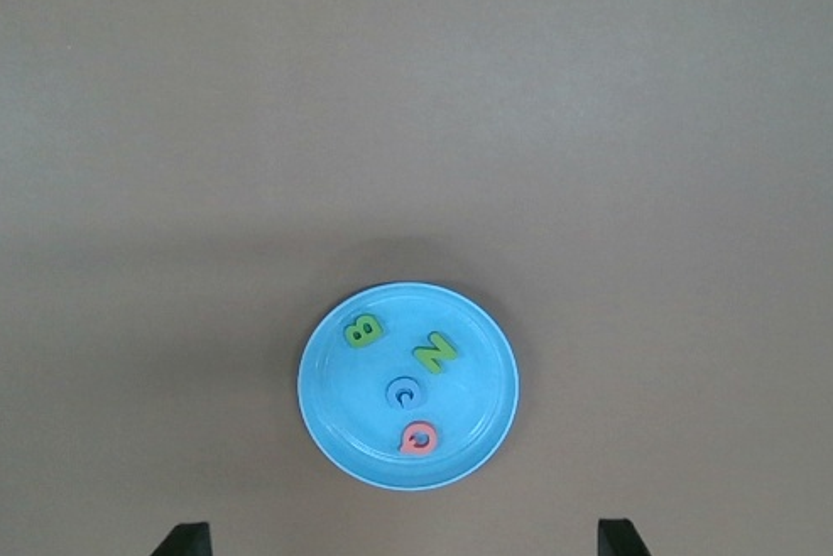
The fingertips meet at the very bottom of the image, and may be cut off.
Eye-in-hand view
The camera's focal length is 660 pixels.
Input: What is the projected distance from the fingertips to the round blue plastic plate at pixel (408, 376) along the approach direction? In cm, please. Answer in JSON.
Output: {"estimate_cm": 43.4}
